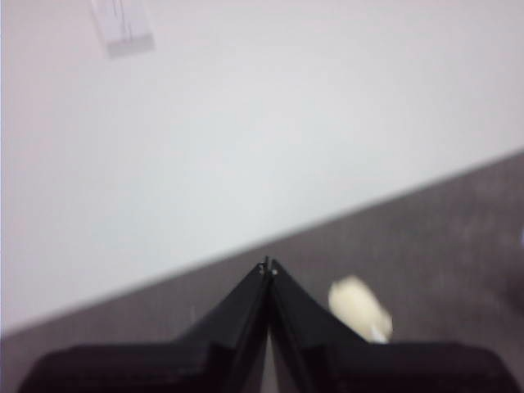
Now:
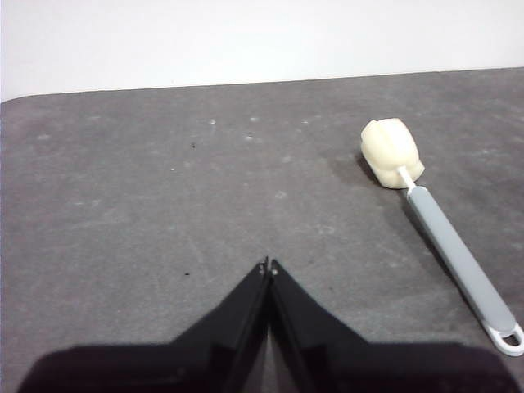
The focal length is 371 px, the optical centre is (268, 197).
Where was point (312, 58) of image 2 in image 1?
[269, 222]
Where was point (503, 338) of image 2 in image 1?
out of view
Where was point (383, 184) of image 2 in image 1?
hidden
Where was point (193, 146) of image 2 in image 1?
hidden
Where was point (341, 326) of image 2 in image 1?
on the gripper
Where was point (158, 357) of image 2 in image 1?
on the gripper
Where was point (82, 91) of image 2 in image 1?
[66, 313]
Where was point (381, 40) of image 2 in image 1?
[322, 192]
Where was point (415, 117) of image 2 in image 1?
[372, 258]
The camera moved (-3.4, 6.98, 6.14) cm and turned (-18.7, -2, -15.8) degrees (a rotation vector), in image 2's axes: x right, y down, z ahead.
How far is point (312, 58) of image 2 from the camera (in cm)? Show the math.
Match in image 1: (269, 222)
Lens distortion: small
With the camera's turn undone = (269, 222) rotated by (18.7, 2, 15.8) degrees = (292, 101)
Shift in y = 101 - 58 = 43 px
Pixels from centre = 101 - 197 = -96 px
Depth = (focal length · move down - pixels from centre · move ahead) / shift = (371 · 6.98 - (-96) · 6.14) / 43 = (2589.58 - (-589.44)) / 43 = 3179.02 / 43 = 73.9 cm
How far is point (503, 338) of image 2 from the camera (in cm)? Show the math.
Match in image 1: out of view, so can't triangulate
Estimated depth ≈ 24.3 cm
